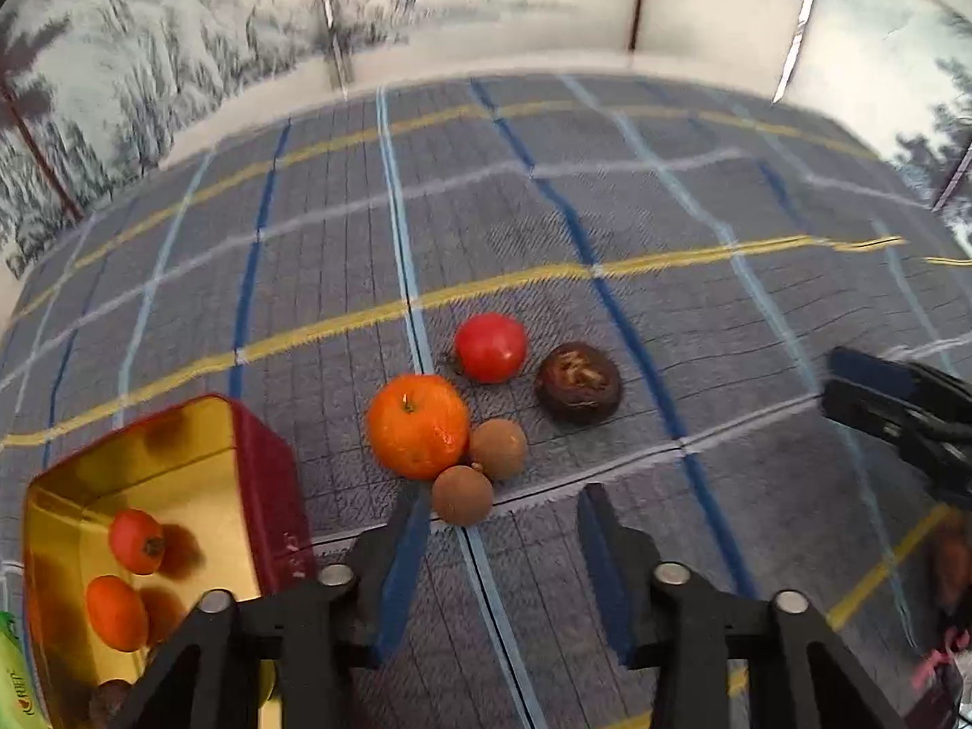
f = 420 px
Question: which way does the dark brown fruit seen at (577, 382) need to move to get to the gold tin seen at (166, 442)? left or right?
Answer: left

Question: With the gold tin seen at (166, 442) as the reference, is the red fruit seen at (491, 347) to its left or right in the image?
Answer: right

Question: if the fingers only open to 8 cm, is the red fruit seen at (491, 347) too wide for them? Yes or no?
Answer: no

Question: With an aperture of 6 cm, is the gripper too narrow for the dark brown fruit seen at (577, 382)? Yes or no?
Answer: no

